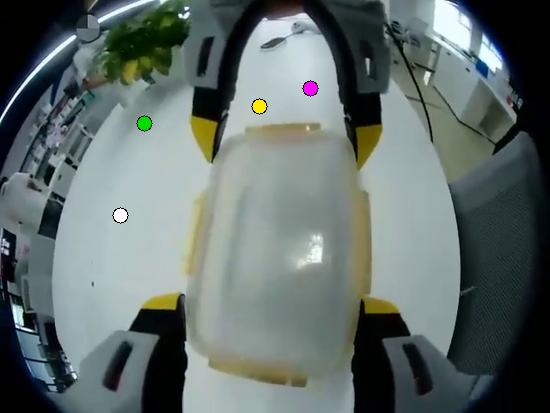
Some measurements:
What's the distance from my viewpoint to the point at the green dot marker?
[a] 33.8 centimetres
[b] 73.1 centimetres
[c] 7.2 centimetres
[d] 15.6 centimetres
[a]

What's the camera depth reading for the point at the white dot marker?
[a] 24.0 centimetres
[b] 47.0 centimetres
[a]

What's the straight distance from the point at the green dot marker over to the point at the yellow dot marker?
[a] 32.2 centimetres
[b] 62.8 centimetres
[a]

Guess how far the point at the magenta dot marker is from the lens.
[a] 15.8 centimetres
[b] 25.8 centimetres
[b]

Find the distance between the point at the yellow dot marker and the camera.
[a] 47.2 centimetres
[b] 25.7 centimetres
[b]

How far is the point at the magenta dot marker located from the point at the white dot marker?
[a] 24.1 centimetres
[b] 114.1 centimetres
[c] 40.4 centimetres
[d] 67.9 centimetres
[c]

